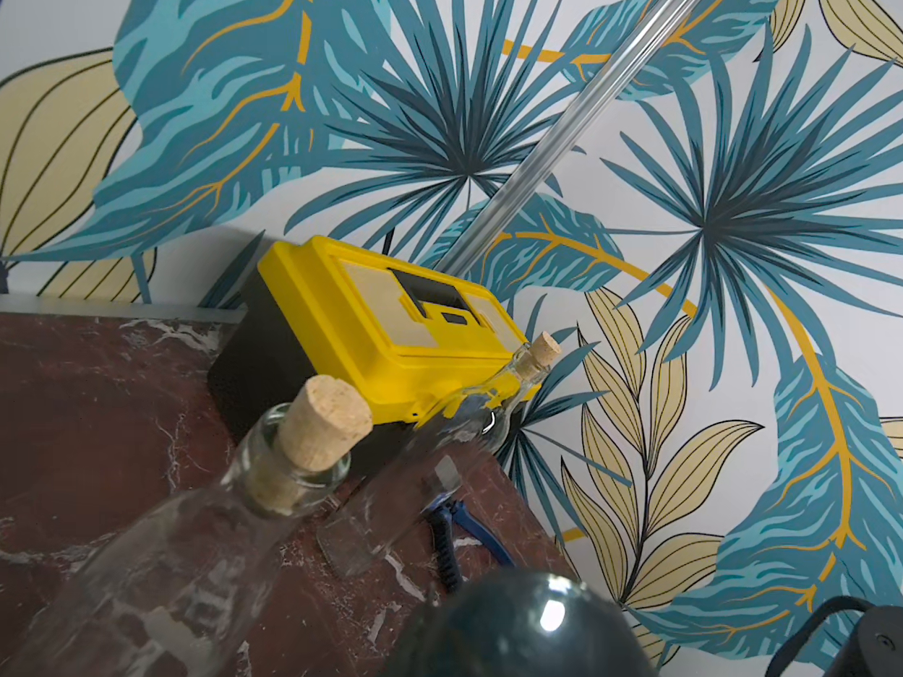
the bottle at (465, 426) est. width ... 0.055 m
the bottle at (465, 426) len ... 0.278 m
